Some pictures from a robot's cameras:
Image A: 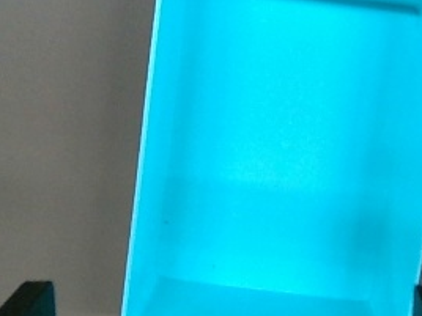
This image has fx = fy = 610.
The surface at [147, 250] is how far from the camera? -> 55.5 centimeters
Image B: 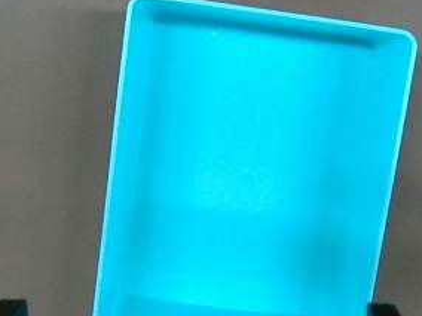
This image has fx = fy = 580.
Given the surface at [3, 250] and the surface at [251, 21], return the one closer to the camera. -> the surface at [251, 21]
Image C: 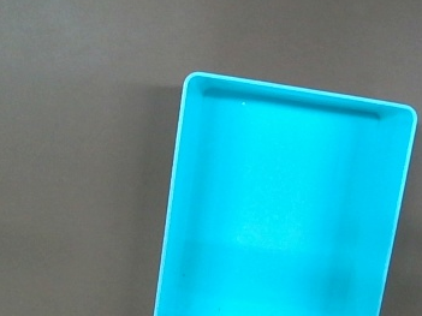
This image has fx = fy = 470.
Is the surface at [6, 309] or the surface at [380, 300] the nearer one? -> the surface at [380, 300]
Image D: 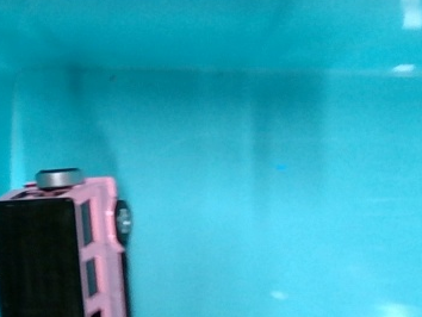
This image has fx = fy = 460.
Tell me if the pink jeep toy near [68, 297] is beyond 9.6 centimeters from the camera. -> yes
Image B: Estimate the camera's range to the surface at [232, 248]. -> 60.1 centimeters
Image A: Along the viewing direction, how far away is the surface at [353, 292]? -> 60.8 centimeters
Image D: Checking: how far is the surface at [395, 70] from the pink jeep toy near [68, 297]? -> 17.8 centimeters
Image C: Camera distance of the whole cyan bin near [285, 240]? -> 57.7 centimeters
